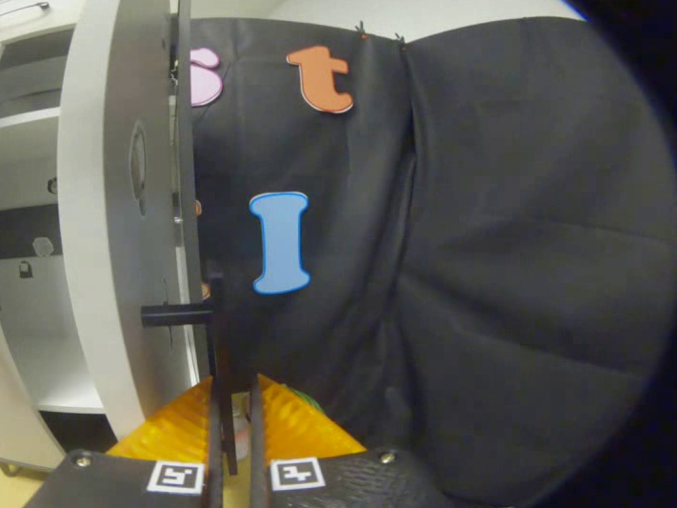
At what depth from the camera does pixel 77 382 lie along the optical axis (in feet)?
1.07

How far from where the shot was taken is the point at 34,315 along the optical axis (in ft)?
1.29

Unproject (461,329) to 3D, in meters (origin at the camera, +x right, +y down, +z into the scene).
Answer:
(0.377, 0.238, 0.833)

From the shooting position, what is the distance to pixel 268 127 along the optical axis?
27.75 inches

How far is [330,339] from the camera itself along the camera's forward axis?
3.054 ft

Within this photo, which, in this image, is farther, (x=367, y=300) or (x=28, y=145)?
(x=367, y=300)

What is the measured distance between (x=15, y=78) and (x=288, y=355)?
1.03 meters

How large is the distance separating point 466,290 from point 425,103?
2.120 ft

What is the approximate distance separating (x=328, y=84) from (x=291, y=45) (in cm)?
17.3

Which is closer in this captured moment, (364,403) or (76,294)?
(76,294)

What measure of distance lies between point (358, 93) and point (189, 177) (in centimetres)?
74.2

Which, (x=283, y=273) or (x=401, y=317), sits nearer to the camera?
(x=283, y=273)

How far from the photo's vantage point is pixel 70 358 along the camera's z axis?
0.39 metres

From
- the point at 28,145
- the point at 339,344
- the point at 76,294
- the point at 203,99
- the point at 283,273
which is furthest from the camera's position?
the point at 339,344

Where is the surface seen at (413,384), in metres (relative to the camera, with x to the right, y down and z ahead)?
(0.300, 0.503, 0.981)

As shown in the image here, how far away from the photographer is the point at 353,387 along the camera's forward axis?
1059 millimetres

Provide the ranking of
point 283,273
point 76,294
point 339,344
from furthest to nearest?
point 339,344 > point 283,273 > point 76,294

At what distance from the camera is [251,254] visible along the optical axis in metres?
0.74

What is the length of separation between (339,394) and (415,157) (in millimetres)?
949

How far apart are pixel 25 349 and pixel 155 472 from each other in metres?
0.65

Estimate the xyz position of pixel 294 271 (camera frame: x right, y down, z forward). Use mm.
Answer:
(-116, 52, 812)

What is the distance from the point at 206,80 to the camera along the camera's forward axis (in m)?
0.59

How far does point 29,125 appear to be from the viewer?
199 mm
